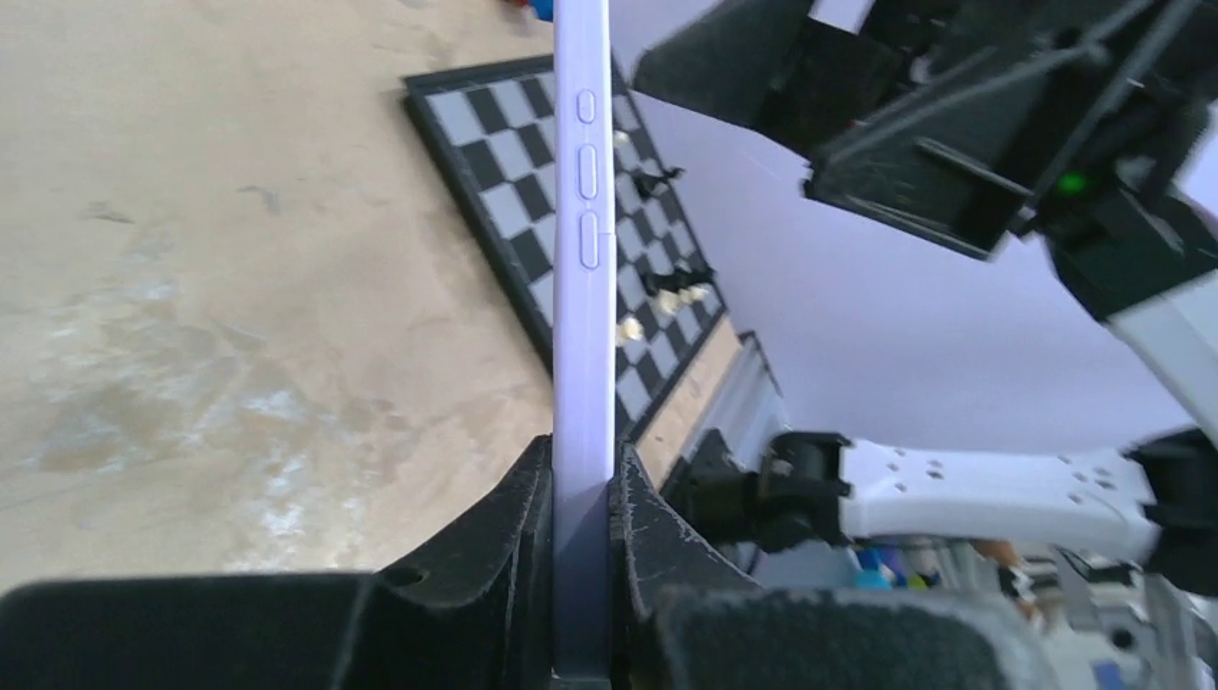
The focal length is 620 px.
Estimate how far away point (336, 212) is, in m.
0.35
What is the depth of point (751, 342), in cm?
80.1
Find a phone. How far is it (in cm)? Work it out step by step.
Location: (585, 243)
Edge pixels: (554, 339), (614, 339)
Apparent size = 614 − 554 = 60 px
Real size ≈ 1.2 cm
Depth = focal length × real size / apparent size = 620 × 1.2 / 60 = 12.4 cm
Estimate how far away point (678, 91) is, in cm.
23.5
